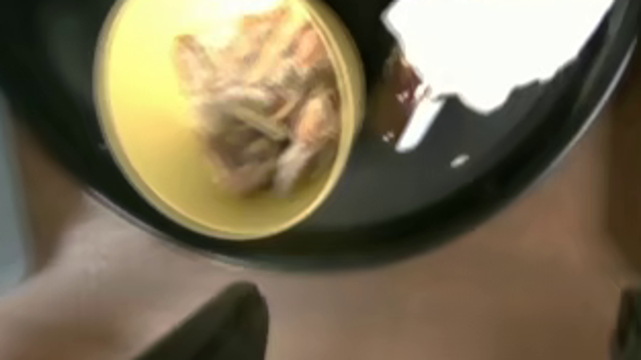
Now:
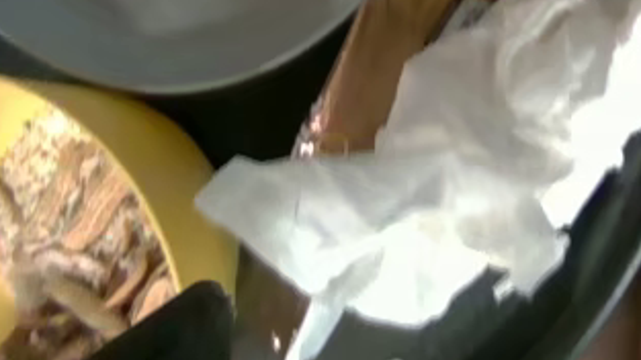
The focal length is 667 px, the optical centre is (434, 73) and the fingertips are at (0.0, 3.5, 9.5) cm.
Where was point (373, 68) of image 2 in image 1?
out of view
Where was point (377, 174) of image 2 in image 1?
[477, 4]
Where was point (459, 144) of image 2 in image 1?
out of view
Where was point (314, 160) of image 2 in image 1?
out of view
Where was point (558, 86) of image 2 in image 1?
out of view
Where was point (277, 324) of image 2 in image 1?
[391, 124]
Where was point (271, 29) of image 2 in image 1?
out of view
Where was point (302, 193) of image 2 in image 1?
[439, 14]
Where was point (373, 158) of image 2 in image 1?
out of view
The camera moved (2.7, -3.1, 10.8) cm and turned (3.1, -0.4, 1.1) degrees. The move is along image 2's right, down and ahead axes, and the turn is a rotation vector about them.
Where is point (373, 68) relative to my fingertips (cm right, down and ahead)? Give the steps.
Same point in image 1: out of view, so can't triangulate
Estimated depth ≈ 15.0 cm
Right of the camera = (x - centre x) · depth / focal length = (373 - 434) · 15.0 / 667 = -1.4 cm
Down from the camera = (y - centre y) · depth / focal length = (68 - 73) · 15.0 / 667 = -0.1 cm
From the fingertips = (right, down, depth) - fingertips = (-1.4, -0.1, 15.0) - (0.0, 3.5, 9.5) = (-1.4, -3.6, 5.5) cm
Between the fingers? no
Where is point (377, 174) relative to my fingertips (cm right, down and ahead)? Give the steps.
Same point in image 1: (477, 4)
Lens distortion: small
With the camera's turn undone = (477, 4) rotated by (-3.1, 0.4, -1.1) degrees = (481, 39)
Disparity in y = 39 - 174 = -135 px
Pixels from centre = 39 - 73 = -34 px
Depth = (focal length · move down - pixels from centre · move ahead) / disparity = (667 · (-3.1) - (-34) · 10.8) / (-135) = (-2067.7 - (-367.2)) / (-135) = -1700.5 / (-135) = 12.6 cm
Right of the camera = (x - centre x) · depth / focal length = (377 - 434) · 12.6 / 667 = -1.1 cm
Down from the camera = (y - centre y) · depth / focal length = (174 - 73) · 12.6 / 667 = 1.9 cm
From the fingertips = (right, down, depth) - fingertips = (-1.1, 1.9, 12.6) - (0.0, 3.5, 9.5) = (-1.1, -1.6, 3.1) cm
Between the fingers? no
